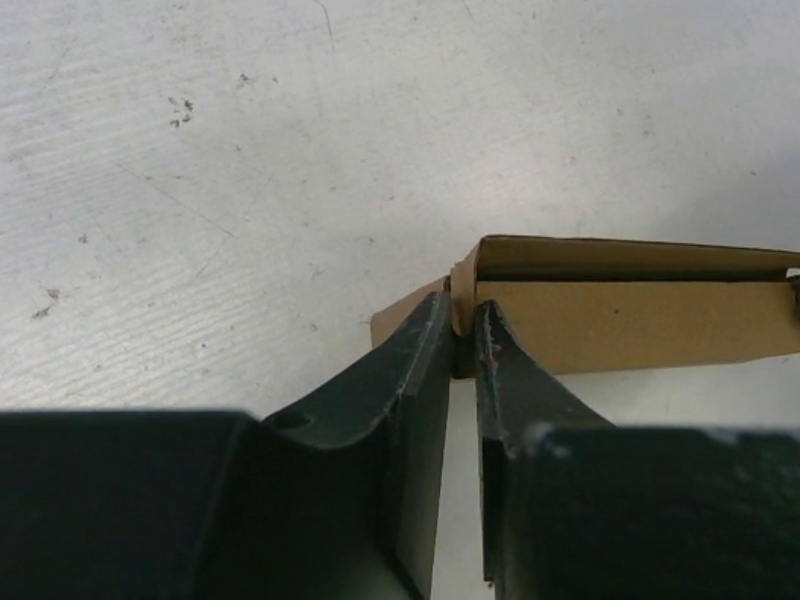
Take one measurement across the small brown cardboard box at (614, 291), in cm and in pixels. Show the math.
Actual size ≈ 3.6 cm
Edges: (612, 369), (617, 240)
Size in the image = √((617 - 612)² + (369 - 240)²) = 129 px
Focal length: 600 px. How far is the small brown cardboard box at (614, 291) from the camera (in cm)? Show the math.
Depth = focal length × actual size / size in the image = 600 × 3.6 / 129 = 16.7 cm
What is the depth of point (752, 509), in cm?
3.1
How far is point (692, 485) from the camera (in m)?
0.031
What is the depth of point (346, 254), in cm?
22.6
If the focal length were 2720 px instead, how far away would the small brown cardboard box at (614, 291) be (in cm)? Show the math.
Depth = focal length × actual size / size in the image = 2720 × 3.6 / 129 = 75.9 cm
